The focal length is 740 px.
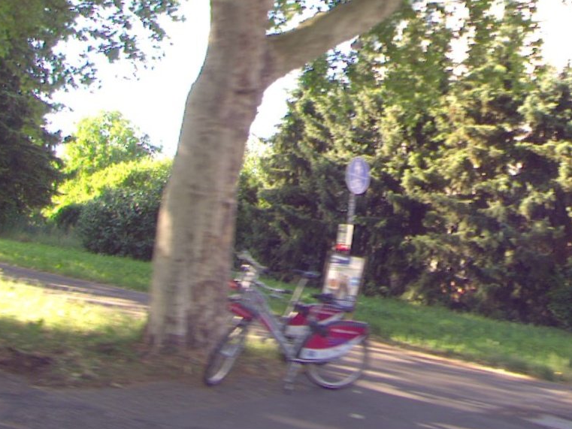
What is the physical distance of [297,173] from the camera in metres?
28.0

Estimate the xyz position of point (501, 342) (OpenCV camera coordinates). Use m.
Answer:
(3.93, 2.24, 13.04)

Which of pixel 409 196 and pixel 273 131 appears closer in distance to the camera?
pixel 409 196

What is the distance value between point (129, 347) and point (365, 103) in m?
18.9

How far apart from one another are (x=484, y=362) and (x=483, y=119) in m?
12.9

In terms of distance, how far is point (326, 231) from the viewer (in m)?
25.5

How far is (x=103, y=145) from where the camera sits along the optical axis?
8004cm

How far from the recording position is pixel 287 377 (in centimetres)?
702

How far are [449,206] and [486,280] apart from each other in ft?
7.67

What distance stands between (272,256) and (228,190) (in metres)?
19.8

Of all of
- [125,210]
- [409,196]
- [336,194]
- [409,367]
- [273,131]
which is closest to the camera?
[409,367]

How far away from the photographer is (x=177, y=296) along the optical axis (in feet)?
24.8

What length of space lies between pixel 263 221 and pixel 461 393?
20.0 meters

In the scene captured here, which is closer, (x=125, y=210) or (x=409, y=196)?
(x=409, y=196)

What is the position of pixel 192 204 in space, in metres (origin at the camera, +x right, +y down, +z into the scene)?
(-0.90, -0.08, 7.55)

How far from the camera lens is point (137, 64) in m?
19.3

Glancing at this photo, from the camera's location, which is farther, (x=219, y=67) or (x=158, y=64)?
(x=158, y=64)

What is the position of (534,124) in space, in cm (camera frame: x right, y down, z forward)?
(707, -249, 2058)

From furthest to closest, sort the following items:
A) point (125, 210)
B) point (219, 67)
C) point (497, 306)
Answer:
point (125, 210) > point (497, 306) > point (219, 67)

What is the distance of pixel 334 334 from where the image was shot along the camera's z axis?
23.2ft

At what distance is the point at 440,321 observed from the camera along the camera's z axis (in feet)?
55.7

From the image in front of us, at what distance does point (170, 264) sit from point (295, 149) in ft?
69.0

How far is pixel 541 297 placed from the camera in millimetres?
21748
